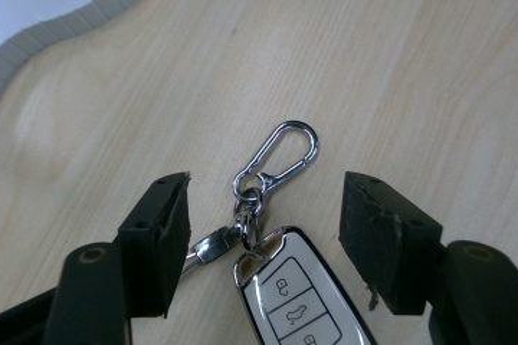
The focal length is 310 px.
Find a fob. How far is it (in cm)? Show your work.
Pixel: (301, 311)
Endpoints: (255, 328), (335, 280)
Apparent size = sqrt((335 - 255)**2 + (328 - 280)**2) = 93 px
Real size ~ 3.6 cm
Depth = focal length * real size / apparent size = 310 * 3.6 / 93 = 12.0 cm
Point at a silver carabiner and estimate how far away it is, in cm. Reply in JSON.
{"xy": [269, 181], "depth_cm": 13.8}
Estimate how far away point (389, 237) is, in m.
0.074
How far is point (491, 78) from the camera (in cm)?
13.6
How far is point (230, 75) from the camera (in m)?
0.154
